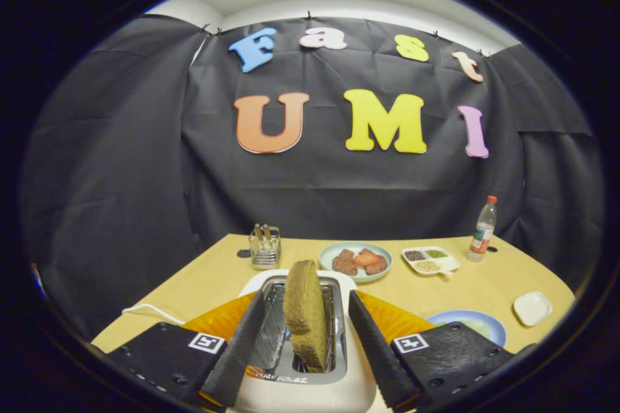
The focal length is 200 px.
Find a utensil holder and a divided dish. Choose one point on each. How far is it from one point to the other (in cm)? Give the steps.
Utensil holder: pixel (265, 247), depth ~ 48.6 cm
Divided dish: pixel (430, 260), depth ~ 47.8 cm
Offset across the image ~ 46.3 cm
Depth offset = 48.6 - 47.8 = 0.8 cm
Distance = sqrt(offset across the image**2 + depth offset**2) = sqrt(46.3**2 + 0.8**2) = 46.3 cm
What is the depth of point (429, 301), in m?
0.321
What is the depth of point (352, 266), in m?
0.482
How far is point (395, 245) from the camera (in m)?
0.621
